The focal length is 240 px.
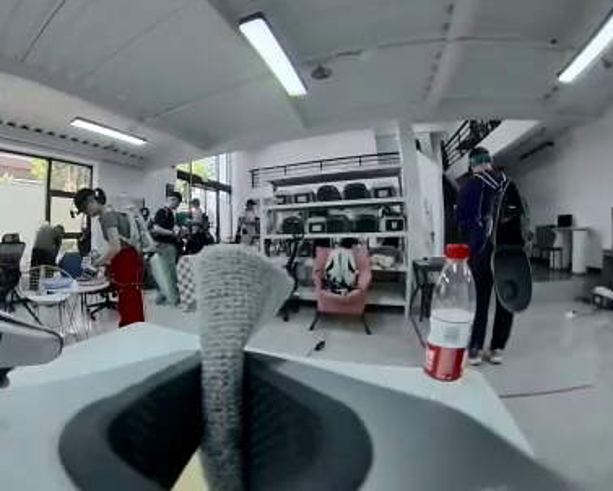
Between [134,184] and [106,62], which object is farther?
[134,184]

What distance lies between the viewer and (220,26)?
1.591m

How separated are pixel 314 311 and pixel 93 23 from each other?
3.959 m

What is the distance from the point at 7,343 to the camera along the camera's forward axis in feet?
0.256

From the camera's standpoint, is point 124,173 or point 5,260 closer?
point 5,260

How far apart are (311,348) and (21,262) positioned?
4.399 metres

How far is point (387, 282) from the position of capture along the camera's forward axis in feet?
12.011

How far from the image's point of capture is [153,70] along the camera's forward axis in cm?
191.3

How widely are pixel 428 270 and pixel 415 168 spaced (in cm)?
145.1

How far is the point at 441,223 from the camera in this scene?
5.147 meters

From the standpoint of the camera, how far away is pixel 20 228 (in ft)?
7.122

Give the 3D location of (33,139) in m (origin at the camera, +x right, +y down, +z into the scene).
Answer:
(-4.267, -1.763, 2.113)

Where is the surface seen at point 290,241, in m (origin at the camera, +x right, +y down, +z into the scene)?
(-0.230, -0.058, 3.622)

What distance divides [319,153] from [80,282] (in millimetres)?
5050

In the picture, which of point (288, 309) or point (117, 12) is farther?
point (288, 309)

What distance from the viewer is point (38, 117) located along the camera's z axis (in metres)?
1.867

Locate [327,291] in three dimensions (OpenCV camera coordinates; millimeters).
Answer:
(230, 485, 2660)

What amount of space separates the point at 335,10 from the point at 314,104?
1657 millimetres

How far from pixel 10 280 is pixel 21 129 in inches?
101.20

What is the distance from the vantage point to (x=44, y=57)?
3.492 ft

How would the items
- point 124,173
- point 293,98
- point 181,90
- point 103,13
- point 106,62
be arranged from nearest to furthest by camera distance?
1. point 103,13
2. point 106,62
3. point 181,90
4. point 293,98
5. point 124,173

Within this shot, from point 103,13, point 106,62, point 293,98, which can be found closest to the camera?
point 103,13

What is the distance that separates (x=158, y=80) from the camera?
2094 millimetres
